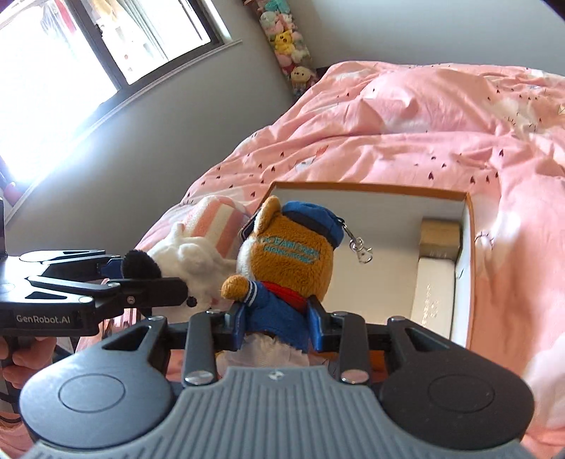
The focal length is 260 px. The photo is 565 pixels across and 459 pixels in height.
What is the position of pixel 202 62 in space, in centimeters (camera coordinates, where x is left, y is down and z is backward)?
(50.7, -114.8, -139.0)

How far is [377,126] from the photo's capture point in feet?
2.01

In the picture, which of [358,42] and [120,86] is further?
[358,42]

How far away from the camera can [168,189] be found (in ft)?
4.79

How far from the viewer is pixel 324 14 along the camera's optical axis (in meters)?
1.44

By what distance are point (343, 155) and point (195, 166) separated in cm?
124.3

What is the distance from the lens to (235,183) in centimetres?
63.7

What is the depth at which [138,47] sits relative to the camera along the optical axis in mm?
1187

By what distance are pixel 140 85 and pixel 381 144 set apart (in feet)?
4.56

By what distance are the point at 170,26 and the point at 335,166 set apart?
1800 millimetres

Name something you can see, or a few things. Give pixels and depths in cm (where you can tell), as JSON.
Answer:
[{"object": "window", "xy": [71, 70]}, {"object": "white carton", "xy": [433, 296], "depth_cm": 29.8}, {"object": "tan carton", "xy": [441, 231], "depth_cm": 31.6}, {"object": "brown plush bear", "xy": [286, 261], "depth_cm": 12.8}, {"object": "box", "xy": [470, 268], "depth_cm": 23.3}]

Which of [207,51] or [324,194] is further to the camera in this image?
[207,51]

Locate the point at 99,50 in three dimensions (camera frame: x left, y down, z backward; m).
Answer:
(1.019, -1.059, -0.927)

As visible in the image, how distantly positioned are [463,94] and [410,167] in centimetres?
29.5

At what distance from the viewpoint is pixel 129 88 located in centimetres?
113.6

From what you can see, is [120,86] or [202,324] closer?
[202,324]

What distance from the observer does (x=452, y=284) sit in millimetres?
298

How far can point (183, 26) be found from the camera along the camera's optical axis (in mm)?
1358
